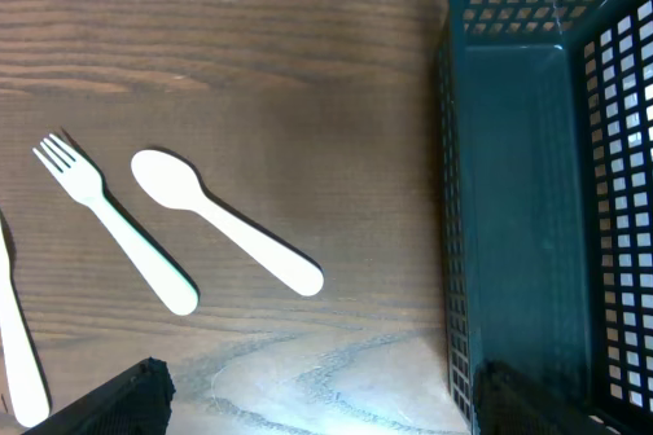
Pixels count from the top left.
Q1. Checking: how far is the black basket @ x=587, y=273 from my camera right now (cm)? Roughly is fine.
A1. About 30 centimetres from the camera.

Q2. Would the white spoon @ x=166, y=175 remain out ahead of the end effector after it moves 40 centimetres forward?
A2. No

Q3. Give the horizontal offset in the image from the fingertips to the white spoon @ x=166, y=175. (Unit: cm) Roughly is fine.
A3. Around 11 centimetres left.

